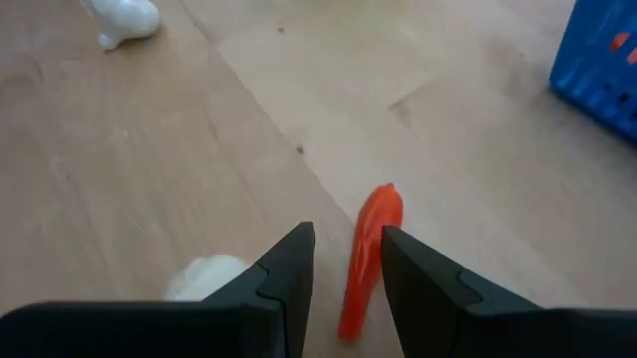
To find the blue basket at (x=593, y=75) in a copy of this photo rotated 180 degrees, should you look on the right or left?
left
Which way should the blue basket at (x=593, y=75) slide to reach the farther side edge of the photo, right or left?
left
